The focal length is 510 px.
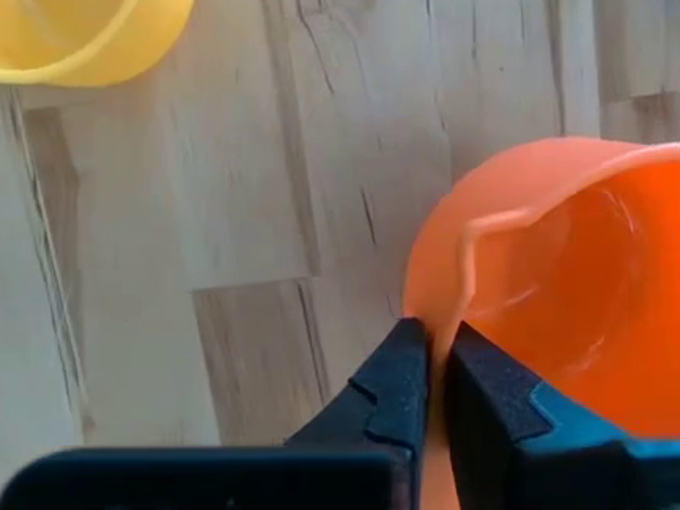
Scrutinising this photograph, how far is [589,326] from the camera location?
0.14 meters

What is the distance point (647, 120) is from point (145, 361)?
0.18m

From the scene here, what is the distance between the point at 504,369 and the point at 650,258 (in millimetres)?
79

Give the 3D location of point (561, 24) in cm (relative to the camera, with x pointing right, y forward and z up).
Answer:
(6.4, 14.0, 6.6)

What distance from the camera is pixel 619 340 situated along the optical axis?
5.23 inches

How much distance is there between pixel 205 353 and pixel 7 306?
0.07 m

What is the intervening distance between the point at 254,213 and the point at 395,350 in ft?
0.30

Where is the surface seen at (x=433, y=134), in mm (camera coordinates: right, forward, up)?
(28, 152, 36)

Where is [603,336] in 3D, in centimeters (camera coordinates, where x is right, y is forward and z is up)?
(7.4, 13.6, -2.3)

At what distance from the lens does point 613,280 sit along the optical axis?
0.14 m

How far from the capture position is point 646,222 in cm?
12.9

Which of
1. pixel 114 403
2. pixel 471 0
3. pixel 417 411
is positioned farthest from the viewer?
pixel 114 403

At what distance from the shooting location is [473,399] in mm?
75

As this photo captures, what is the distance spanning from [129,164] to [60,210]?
0.03 metres

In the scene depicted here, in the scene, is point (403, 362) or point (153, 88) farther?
point (153, 88)

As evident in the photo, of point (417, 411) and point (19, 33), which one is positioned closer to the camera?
point (417, 411)

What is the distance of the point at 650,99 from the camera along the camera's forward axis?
5.51 inches

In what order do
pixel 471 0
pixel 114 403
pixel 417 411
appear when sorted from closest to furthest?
pixel 417 411
pixel 471 0
pixel 114 403

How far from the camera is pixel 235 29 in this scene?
15.5 cm

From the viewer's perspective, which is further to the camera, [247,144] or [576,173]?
[247,144]

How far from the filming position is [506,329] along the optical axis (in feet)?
0.48

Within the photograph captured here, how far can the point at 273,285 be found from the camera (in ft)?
0.55

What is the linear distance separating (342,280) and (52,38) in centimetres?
11.5
